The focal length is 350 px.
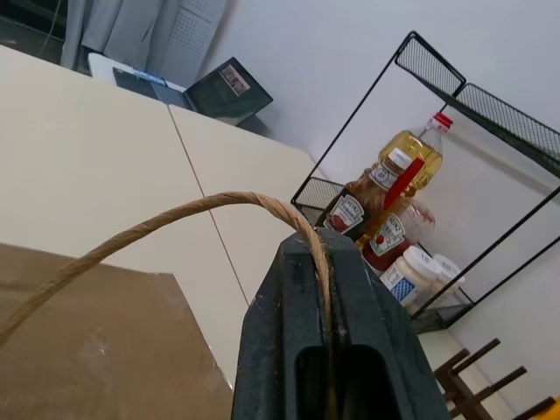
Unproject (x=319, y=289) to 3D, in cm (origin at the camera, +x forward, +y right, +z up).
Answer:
(6.8, 0.9, -1.6)

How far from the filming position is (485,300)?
1.785 ft

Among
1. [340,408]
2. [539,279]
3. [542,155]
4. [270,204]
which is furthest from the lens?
[539,279]

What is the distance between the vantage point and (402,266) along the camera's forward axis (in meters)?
0.484

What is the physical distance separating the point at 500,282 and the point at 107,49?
133.5cm

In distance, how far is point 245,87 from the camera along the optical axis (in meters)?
1.080

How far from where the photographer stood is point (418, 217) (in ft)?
1.682

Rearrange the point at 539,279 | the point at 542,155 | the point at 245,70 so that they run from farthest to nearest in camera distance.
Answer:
the point at 245,70 → the point at 539,279 → the point at 542,155

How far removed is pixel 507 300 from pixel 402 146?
285 millimetres

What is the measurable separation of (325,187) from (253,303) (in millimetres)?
607

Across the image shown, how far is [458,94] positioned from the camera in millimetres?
594

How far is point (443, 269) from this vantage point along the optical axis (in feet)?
1.645

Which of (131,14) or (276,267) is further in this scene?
(131,14)

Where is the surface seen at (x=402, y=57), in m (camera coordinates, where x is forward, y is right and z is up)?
(0.541, 0.200, 0.242)

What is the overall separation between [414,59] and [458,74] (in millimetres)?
110

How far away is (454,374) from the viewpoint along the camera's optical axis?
0.440m

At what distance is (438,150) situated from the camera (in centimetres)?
52.5

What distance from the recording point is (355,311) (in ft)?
0.204

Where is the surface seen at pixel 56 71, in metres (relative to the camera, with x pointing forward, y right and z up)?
(0.546, -0.350, 0.222)

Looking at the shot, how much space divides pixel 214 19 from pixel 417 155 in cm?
120.7

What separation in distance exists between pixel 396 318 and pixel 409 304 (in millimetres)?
474

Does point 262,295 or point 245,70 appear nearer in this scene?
point 262,295

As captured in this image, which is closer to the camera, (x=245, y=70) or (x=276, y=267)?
(x=276, y=267)
